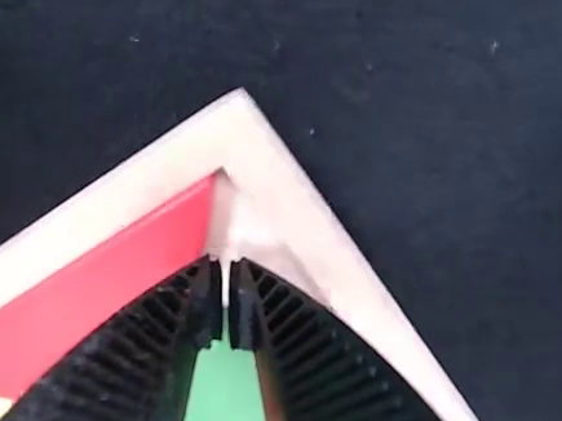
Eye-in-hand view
Input: Please report the distance between the lens and point 403,216.
Output: 5.3 in
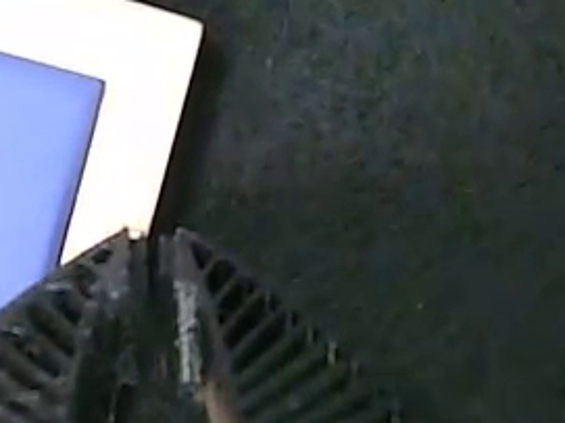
Input: Please report the distance between the lens and point 53,213.
Output: 5.0 in
